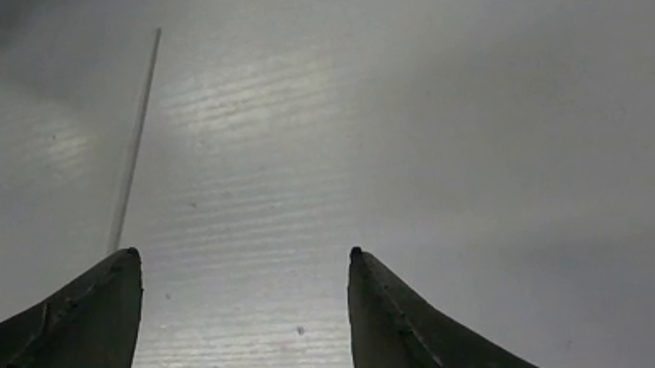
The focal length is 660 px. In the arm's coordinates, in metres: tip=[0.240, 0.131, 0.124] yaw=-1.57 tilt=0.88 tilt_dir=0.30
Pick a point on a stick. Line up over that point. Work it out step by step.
Stick: at (135, 140)
Where the gripper would land: (355, 220)
Offset right in the image ≈ -0.096 m
Offset up in the image ≈ 0.032 m
Image right, in the arm's axes = (cos(yaw), sin(yaw)) = (cos(-1.57), sin(-1.57)) = (0.001, -1.000)
Image up, in the arm's axes = (-sin(yaw), cos(yaw)) = (1.000, 0.001)
Move = offset right * image right + offset up * image up = -0.096 * (0.001, -1.000) + 0.032 * (1.000, 0.001) = (0.032, 0.096) m
New position = tip + move = (0.240, 0.131) + (0.032, 0.096) = (0.272, 0.227) m
Length of the move = sqrt(0.032^2 + 0.096^2) = 0.101 m
Already lined up (within 0.02 m)? 0.101 >= 0.02, so no
